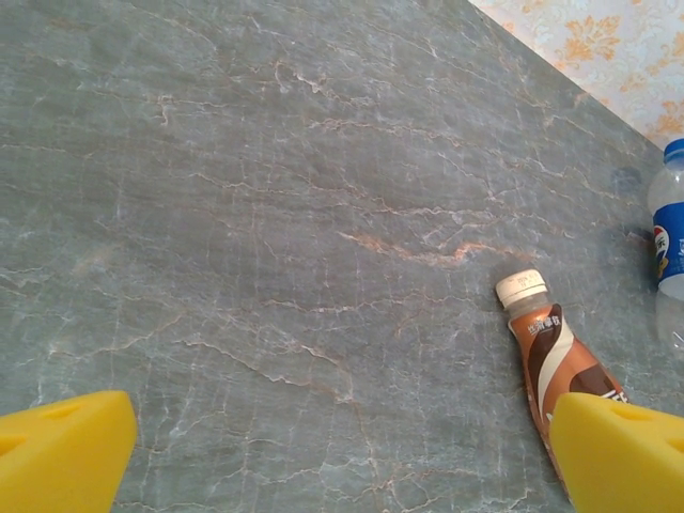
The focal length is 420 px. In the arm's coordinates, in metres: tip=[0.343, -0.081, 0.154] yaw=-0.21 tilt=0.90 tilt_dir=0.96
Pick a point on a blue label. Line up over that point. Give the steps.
Blue label: at (668, 219)
Going straight down, the gripper lands at: (222, 414)
Gap right in the image ≈ 0.386 m
Gap up in the image ≈ 0.167 m
Image right, in the arm's axes = (cos(yaw), sin(yaw)) = (cos(-0.21), sin(-0.21)) = (0.978, -0.208)
Image up, in the arm's axes = (-sin(yaw), cos(yaw)) = (0.208, 0.978)
Move = gap right × image right + gap up × image up = 0.386 × (0.978, -0.208) + 0.167 × (0.208, 0.978) = (0.412, 0.083) m
New position = tip + move = (0.343, -0.081) + (0.412, 0.083) = (0.755, 0.002) m
Distance to move = √(0.412² + 0.083²) = 0.420 m
Lined up before moving (within 0.02 m)? 0.420 ≥ 0.02, so no
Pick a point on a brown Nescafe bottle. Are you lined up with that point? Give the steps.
Brown Nescafe bottle: at (559, 366)
Going straight down, the gripper lands at: (222, 414)
Gap right in the image ≈ 0.199 m
Gap up in the image ≈ 0.027 m
Image right, in the arm's axes = (cos(yaw), sin(yaw)) = (cos(-0.21), sin(-0.21)) = (0.978, -0.208)
Image up, in the arm's axes = (-sin(yaw), cos(yaw)) = (0.208, 0.978)
Move = gap right × image right + gap up × image up = 0.199 × (0.978, -0.208) + 0.027 × (0.208, 0.978) = (0.200, -0.015) m
New position = tip + move = (0.343, -0.081) + (0.200, -0.015) = (0.543, -0.096) m
Distance to move = √(0.200² + (-0.015)²) = 0.201 m
Lined up (within 0.02 m)? 0.201 ≥ 0.02, so no
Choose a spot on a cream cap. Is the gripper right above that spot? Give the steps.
Cream cap: at (516, 288)
Going straight down, the gripper lands at: (222, 414)
Gap right in the image ≈ 0.188 m
Gap up in the image ≈ 0.082 m
Image right, in the arm's axes = (cos(yaw), sin(yaw)) = (cos(-0.21), sin(-0.21)) = (0.978, -0.208)
Image up, in the arm's axes = (-sin(yaw), cos(yaw)) = (0.208, 0.978)
Move = gap right × image right + gap up × image up = 0.188 × (0.978, -0.208) + 0.082 × (0.208, 0.978) = (0.201, 0.041) m
New position = tip + move = (0.343, -0.081) + (0.201, 0.041) = (0.544, -0.040) m
Distance to move = √(0.201² + 0.041²) = 0.205 m
Lined up (within 0.02 m)? 0.205 ≥ 0.02, so no
